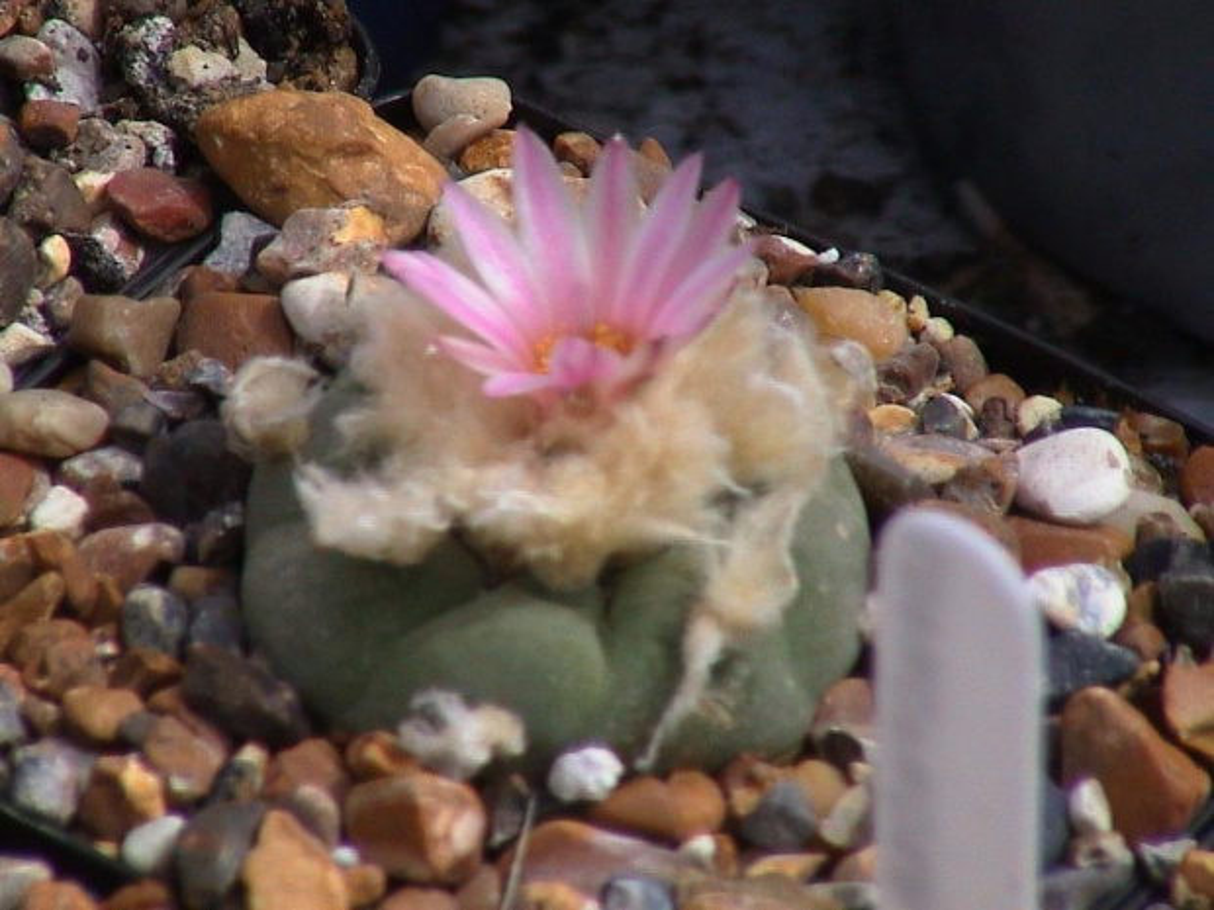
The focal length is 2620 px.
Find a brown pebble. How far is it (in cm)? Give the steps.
Position in the image: (1130, 766)
Opposite edges: (1068, 699), (1187, 824)
Apparent size = sqrt((1187 - 1068)^2 + (824 - 699)^2) = 173 px
Real size ≈ 1.5 cm
Distance from the camera = focal length * real size / apparent size = 2620 * 1.5 / 173 = 22.7 cm
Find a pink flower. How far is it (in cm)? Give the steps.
Position in the image: (580, 276)
Opposite edges: (439, 308), (745, 245)
Apparent size = sqrt((745 - 439)^2 + (308 - 245)^2) = 312 px
Real size ≈ 2.7 cm
Distance from the camera = focal length * real size / apparent size = 2620 * 2.7 / 312 = 22.7 cm
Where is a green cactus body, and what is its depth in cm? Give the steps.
Position in the image: (549, 631)
Opposite edges: (243, 601), (854, 654)
Apparent size = sqrt((854 - 243)^2 + (654 - 601)^2) = 613 px
Real size ≈ 5.2 cm
Distance from the camera = focal length * real size / apparent size = 2620 * 5.2 / 613 = 22.2 cm
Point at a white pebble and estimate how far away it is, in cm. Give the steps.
Position in the image: (1073, 476)
Opposite edges: (1019, 484), (1130, 468)
Apparent size = sqrt((1130 - 1019)^2 + (484 - 468)^2) = 112 px
Real size ≈ 1.1 cm
Distance from the camera = focal length * real size / apparent size = 2620 * 1.1 / 112 = 25.7 cm
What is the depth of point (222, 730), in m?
0.227
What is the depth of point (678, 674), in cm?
21.9
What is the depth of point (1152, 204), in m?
0.332
